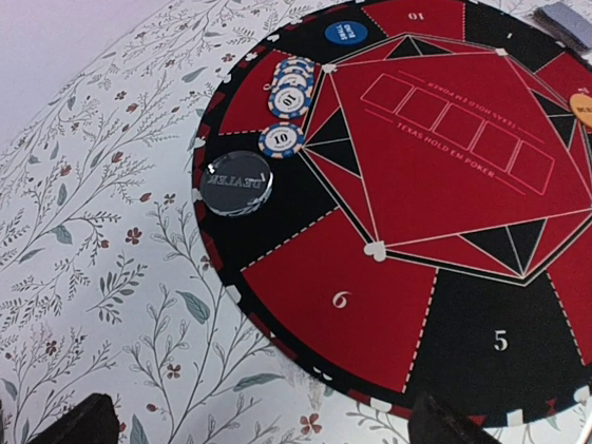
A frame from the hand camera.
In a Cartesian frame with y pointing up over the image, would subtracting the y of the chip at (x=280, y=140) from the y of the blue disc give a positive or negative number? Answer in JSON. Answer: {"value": "positive"}
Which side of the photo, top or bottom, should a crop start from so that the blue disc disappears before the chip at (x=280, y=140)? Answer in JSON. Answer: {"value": "top"}
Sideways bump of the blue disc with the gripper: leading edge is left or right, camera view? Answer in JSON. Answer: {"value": "right"}
